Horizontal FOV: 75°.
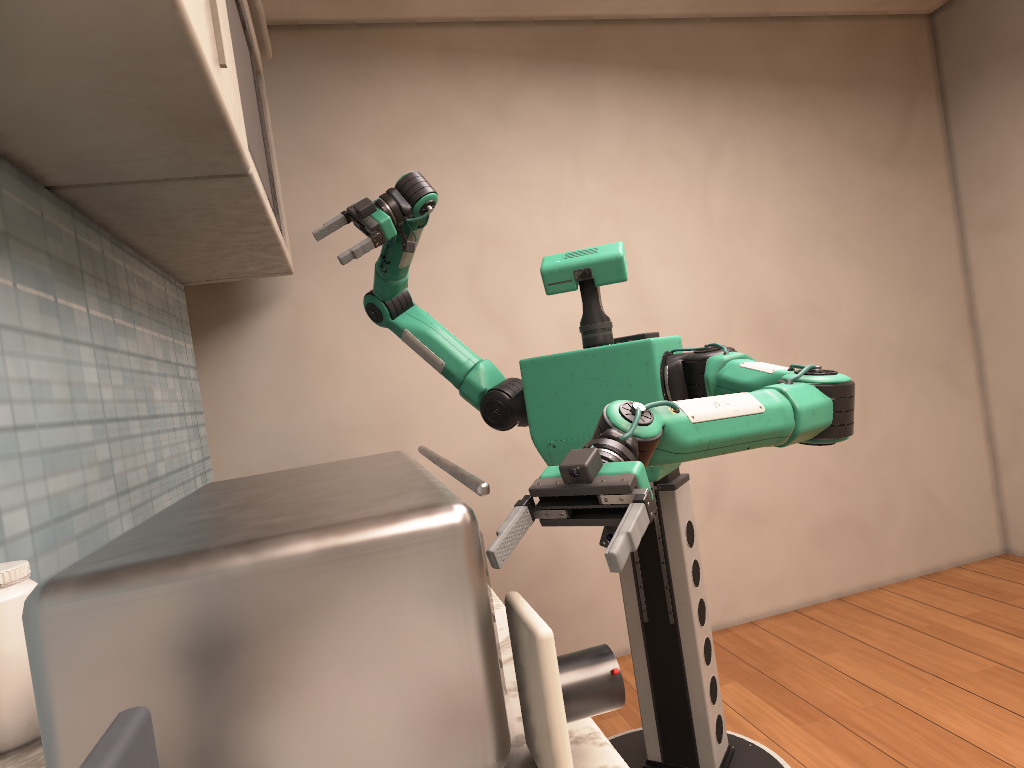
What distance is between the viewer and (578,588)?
2.885 metres

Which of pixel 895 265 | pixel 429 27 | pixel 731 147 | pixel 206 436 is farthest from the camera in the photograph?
pixel 895 265

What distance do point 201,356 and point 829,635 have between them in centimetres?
280.0

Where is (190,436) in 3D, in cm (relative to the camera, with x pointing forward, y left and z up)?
(213.9, 103.1, -16.8)

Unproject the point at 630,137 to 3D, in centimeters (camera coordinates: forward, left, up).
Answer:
(299.6, -53.2, 110.7)

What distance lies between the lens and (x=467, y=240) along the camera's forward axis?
9.202 feet

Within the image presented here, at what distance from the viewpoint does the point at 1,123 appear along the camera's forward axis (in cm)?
100.9

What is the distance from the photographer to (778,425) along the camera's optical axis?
841 mm

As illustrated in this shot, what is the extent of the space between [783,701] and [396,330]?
1914 mm

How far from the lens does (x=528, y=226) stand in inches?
113.01

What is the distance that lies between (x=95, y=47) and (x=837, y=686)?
9.095 feet

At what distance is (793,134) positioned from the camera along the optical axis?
3.201m

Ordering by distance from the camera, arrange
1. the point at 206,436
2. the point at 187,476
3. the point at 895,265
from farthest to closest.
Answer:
the point at 895,265 → the point at 206,436 → the point at 187,476

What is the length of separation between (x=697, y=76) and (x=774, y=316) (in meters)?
1.169

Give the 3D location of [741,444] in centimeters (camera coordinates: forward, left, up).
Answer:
(82.1, -28.2, -7.4)

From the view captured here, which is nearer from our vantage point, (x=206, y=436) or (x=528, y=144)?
(x=206, y=436)

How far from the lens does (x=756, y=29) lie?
3.166 metres

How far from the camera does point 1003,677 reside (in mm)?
2311

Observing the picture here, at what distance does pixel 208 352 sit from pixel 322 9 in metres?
1.398

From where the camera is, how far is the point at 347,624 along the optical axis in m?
0.579

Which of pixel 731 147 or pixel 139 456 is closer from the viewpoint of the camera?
pixel 139 456

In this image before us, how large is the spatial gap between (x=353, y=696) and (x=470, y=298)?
231.1 centimetres

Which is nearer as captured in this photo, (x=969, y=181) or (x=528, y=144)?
(x=528, y=144)
